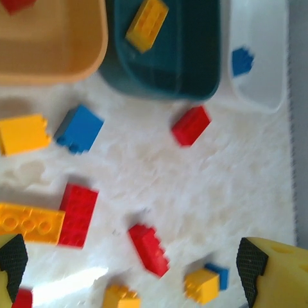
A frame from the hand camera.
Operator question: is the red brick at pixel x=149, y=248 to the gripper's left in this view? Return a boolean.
false
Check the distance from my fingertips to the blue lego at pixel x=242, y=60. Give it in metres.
0.408 metres
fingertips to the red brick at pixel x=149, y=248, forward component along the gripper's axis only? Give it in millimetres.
154 millimetres
